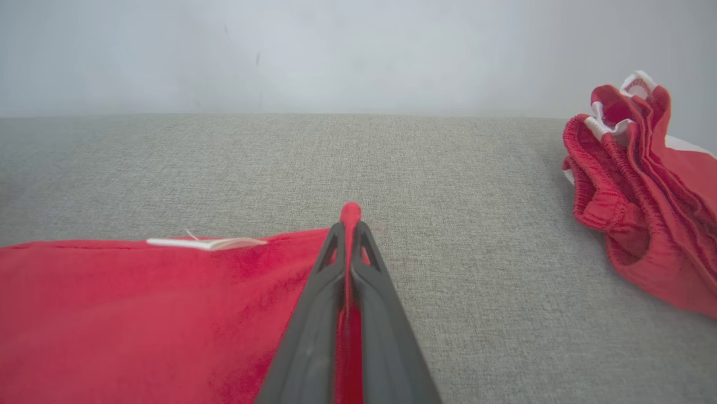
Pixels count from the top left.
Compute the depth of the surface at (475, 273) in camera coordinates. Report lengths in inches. 6.1
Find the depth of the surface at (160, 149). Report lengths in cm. 23.5
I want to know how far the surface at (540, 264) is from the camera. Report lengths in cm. 15.7
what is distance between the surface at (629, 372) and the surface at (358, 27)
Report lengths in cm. 39.7
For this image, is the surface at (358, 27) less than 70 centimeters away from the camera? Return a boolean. True
